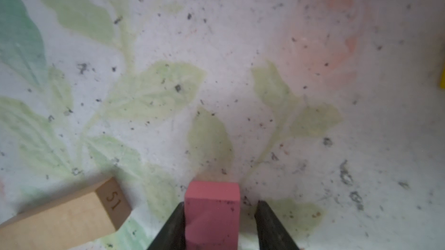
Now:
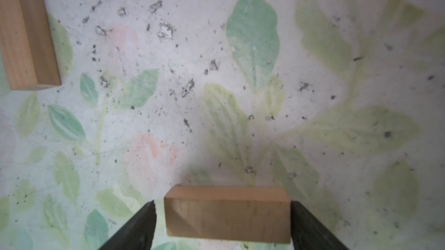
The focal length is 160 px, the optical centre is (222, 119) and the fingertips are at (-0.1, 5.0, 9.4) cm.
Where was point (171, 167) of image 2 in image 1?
[5, 197]
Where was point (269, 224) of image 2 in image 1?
[89, 220]
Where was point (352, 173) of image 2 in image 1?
[165, 138]
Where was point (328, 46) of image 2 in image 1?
[85, 17]
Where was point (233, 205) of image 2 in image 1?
[48, 215]
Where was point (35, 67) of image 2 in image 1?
out of view
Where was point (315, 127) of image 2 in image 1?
[112, 105]
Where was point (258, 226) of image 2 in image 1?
[80, 226]
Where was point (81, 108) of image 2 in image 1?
out of view
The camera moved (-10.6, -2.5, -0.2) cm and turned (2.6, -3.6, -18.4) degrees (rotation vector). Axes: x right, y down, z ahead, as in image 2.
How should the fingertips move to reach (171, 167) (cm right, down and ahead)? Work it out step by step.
In image 1: (5, 197)
Lens distortion: small
Without the rotation = (5, 197) rotated by (-2.6, 3.6, 18.4) degrees = (16, 133)
Disparity in x = 16 - 171 = -155 px
Pixels from centre = 16 - 222 = -206 px
Depth = (focal length * move right - pixels from centre * move ahead) / disparity = (160 * (-10.6) - (-206) * (-0.2)) / (-155) = (-1696 - 41.2) / (-155) = -1737.2 / (-155) = 11.2 cm
Right of the camera: about -3.5 cm
Down from the camera: about 3.1 cm
From the fingertips = (right, down, depth) - fingertips = (-3.5, 3.1, 11.2) - (-0.1, 5.0, 9.4) = (-3.4, -1.9, 1.8) cm
Would closing now pinch that exact spot? no
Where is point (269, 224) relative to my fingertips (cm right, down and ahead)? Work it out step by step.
In image 1: (89, 220)
Lens distortion: small
Without the rotation = (89, 220) rotated by (-2.6, 3.6, 18.4) degrees = (77, 180)
Disparity in x = 77 - 269 = -192 px
Pixels from centre = 77 - 222 = -145 px
Depth = (focal length * move right - pixels from centre * move ahead) / disparity = (160 * (-10.6) - (-145) * (-0.2)) / (-192) = (-1696 - 29) / (-192) = -1725 / (-192) = 9.0 cm
Right of the camera: about 2.7 cm
Down from the camera: about 5.5 cm
From the fingertips = (right, down, depth) - fingertips = (2.7, 5.5, 9.0) - (-0.1, 5.0, 9.4) = (2.8, 0.5, -0.4) cm
Would closing now pinch that exact spot? maybe
